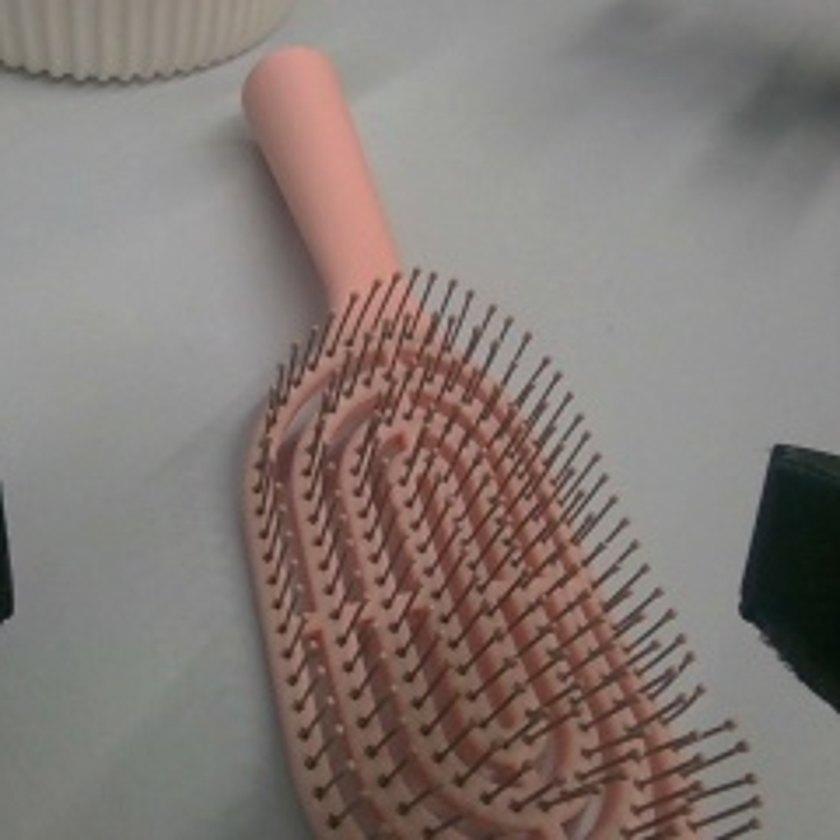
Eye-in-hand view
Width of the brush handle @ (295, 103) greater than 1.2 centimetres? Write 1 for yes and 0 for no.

1

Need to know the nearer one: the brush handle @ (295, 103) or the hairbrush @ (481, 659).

The hairbrush

